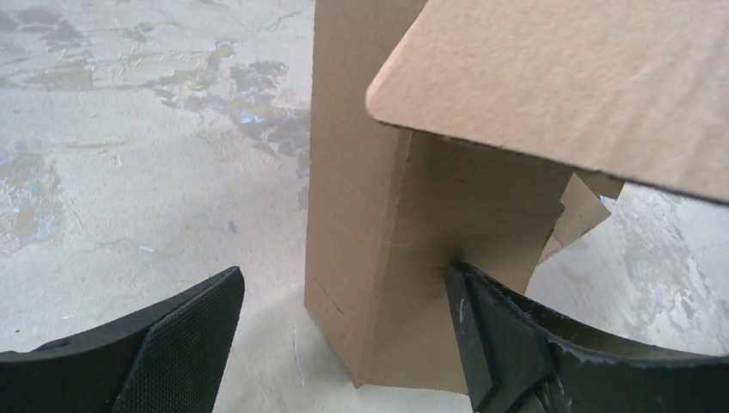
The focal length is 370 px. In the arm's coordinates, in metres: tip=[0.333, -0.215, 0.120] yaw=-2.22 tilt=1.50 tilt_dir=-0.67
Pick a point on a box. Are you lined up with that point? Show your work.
Box: at (487, 182)
Going straight down, the gripper lands at: (305, 349)
Error right in the picture: about 0.034 m
Error up in the picture: about 0.015 m
Picture right, in the arm's axes = (cos(yaw), sin(yaw)) = (cos(-2.22), sin(-2.22)) = (-0.605, -0.797)
Picture up, in the arm's axes = (-sin(yaw), cos(yaw)) = (0.797, -0.605)
Move = error right * picture right + error up * picture up = 0.034 * (-0.605, -0.797) + 0.015 * (0.797, -0.605) = (-0.009, -0.036) m
Goal = tip + move = (0.333, -0.215) + (-0.009, -0.036) = (0.324, -0.251) m
Length of the move = sqrt((-0.009)^2 + (-0.036)^2) = 0.037 m
Lined up (within 0.02 m)? 0.037 >= 0.02, so no
